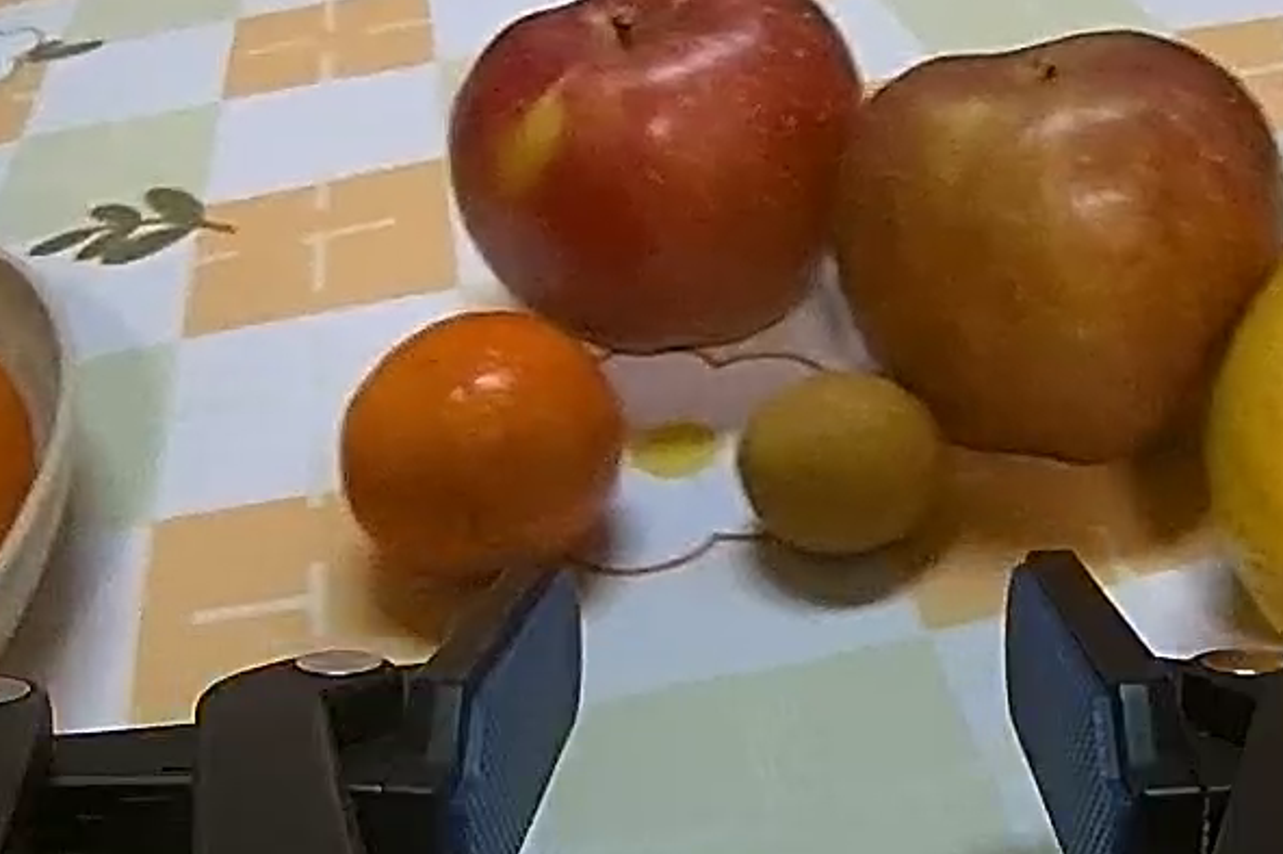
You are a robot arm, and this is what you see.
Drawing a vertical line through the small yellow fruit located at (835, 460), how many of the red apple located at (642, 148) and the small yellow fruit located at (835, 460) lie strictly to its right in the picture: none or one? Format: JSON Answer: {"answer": "none"}
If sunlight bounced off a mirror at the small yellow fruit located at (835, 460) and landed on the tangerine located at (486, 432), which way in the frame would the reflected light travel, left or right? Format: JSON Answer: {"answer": "left"}
